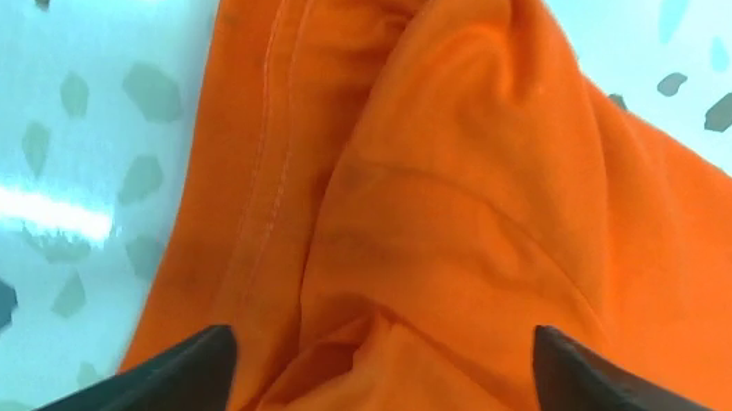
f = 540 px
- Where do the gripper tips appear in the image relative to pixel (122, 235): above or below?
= Below.
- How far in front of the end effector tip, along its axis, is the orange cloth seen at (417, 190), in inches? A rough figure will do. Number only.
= 2
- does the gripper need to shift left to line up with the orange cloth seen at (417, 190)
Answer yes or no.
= No.
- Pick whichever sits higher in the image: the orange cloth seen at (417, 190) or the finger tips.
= The orange cloth seen at (417, 190).
